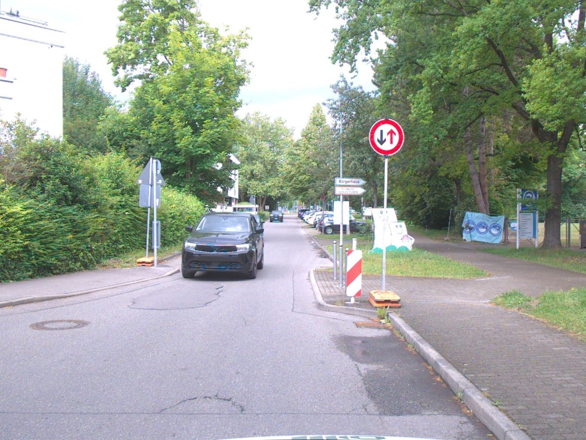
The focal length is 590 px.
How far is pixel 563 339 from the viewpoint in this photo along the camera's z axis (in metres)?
6.73

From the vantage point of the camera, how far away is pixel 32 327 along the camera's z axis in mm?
8268

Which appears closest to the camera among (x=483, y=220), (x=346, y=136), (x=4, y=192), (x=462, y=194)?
(x=4, y=192)

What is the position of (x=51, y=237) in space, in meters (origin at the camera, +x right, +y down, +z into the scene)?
(-5.58, 0.39, 13.82)

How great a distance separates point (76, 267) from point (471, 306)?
999 centimetres

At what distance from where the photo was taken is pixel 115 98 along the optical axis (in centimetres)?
3466

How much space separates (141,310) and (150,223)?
753 cm

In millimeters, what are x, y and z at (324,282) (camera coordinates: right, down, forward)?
(740, 1389, 13712)

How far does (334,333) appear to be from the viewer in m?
7.91

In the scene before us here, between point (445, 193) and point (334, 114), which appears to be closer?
point (334, 114)

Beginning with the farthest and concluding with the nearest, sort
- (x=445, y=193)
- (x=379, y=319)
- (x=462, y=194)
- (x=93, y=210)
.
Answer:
1. (x=445, y=193)
2. (x=462, y=194)
3. (x=93, y=210)
4. (x=379, y=319)

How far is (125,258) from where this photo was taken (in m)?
17.5

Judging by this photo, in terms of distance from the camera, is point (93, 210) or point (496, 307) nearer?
point (496, 307)

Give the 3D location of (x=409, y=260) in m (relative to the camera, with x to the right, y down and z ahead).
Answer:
(3.86, 1.29, 19.52)

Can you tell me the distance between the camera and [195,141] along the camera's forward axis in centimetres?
3309

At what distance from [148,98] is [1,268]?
2038cm

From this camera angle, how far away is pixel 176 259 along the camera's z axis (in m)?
20.5

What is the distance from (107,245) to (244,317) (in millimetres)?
8827

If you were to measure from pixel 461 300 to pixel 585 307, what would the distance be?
265cm

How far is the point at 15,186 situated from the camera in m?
13.8

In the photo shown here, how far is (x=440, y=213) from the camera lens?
1904 inches

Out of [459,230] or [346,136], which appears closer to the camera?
[346,136]

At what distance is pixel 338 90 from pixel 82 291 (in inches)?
706
